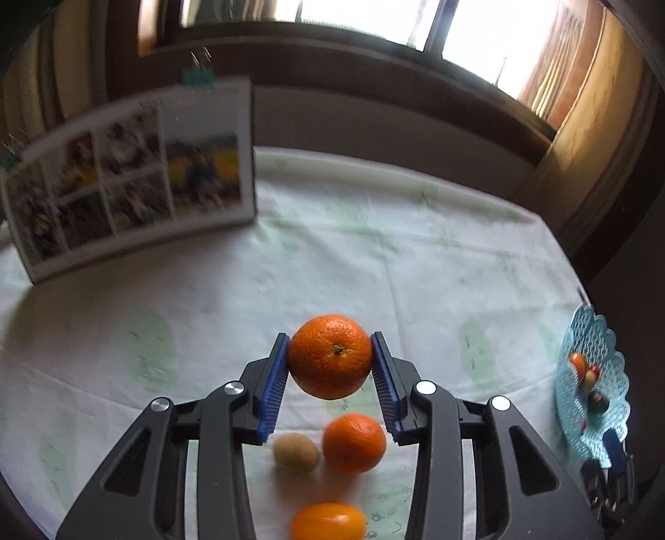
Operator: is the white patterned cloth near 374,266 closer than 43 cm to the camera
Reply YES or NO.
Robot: YES
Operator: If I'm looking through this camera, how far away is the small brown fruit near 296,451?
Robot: 11.8 cm
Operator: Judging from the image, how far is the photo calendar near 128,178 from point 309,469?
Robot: 25.8 cm
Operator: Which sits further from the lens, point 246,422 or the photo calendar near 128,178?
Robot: the photo calendar near 128,178
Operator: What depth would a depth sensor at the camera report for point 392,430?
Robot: 6.6 cm
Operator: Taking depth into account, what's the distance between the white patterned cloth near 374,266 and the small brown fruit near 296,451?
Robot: 17.4 cm
